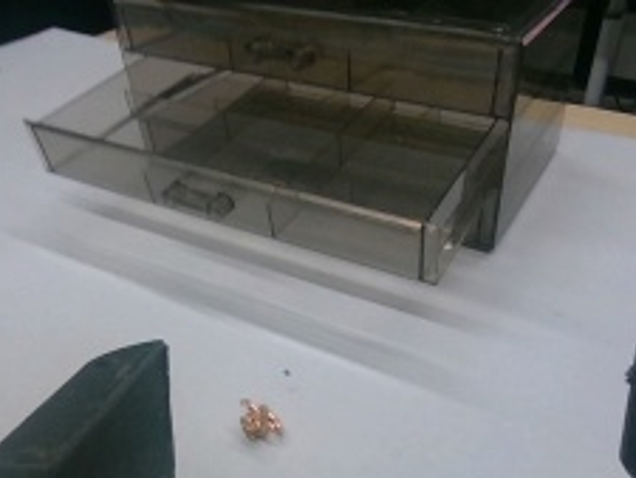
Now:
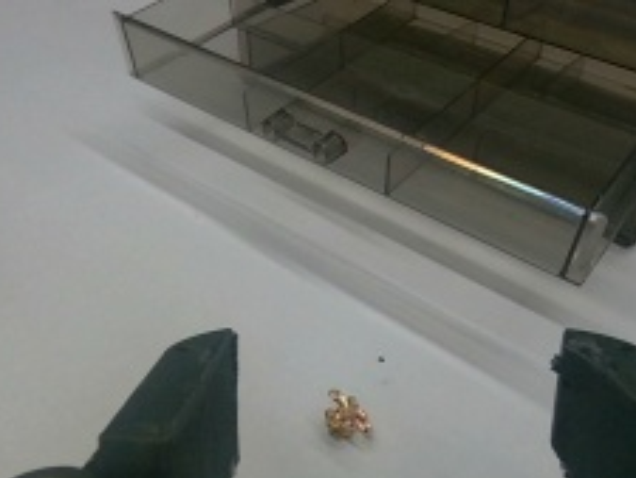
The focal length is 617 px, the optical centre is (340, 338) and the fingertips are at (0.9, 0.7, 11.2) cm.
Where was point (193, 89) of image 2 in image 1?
[102, 175]
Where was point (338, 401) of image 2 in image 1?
[250, 408]
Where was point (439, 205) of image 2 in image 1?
[317, 239]
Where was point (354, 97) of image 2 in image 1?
[244, 162]
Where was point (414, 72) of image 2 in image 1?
[290, 135]
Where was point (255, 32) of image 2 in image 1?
[154, 121]
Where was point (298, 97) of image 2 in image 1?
[188, 169]
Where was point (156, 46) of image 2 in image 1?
[65, 144]
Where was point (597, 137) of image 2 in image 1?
[444, 166]
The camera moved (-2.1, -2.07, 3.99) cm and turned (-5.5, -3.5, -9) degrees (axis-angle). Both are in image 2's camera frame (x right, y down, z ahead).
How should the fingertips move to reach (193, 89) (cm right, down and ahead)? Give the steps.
Match in image 1: (102, 175)
Lens distortion: small
Without the rotation = (102, 175) rotated by (5.5, 3.5, 9) degrees = (170, 81)
Parallax in x = 170 - 193 = -23 px
Pixels from centre = 170 - 340 = -170 px
Depth = (focal length × move right - pixels from centre × move ahead) / parallax = (617 × (-2.1) - (-170) × 3.99) / (-23) = (-1295.7 - (-678.3)) / (-23) = -617.4 / (-23) = 26.8 cm
Right of the camera = (x - centre x) × depth / focal length = (193 - 340) × 26.8 / 617 = -6.4 cm
Down from the camera = (y - centre y) × depth / focal length = (89 - 338) × 26.8 / 617 = -10.8 cm
Offset = (right, down, depth) - fingertips = (-6.4, -10.8, 26.8) - (0.9, 0.7, 11.2) = (-7.3, -11.5, 15.6) cm
Would the fingertips close on that exact spot? no
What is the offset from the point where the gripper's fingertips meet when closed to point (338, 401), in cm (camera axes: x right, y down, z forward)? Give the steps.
Match in image 1: (250, 408)
Lens distortion: small
Without the rotation = (250, 408) rotated by (5.5, 3.5, 9) degrees = (283, 337)
Parallax in y = 337 - 401 = -64 px
Pixels from centre = 337 - 338 = -1 px
Depth = (focal length × move down - pixels from centre × move ahead) / parallax = (617 × (-2.07) - (-1) × 3.99) / (-64) = (-1277.19 - (-3.99)) / (-64) = -1273.2 / (-64) = 19.9 cm
Right of the camera = (x - centre x) × depth / focal length = (338 - 340) × 19.9 / 617 = -0.1 cm
Down from the camera = (y - centre y) × depth / focal length = (401 - 338) × 19.9 / 617 = 2.0 cm
Offset = (right, down, depth) - fingertips = (-0.1, 2.0, 19.9) - (0.9, 0.7, 11.2) = (-1.0, 1.3, 8.7) cm
Would the fingertips close on that exact spot? no
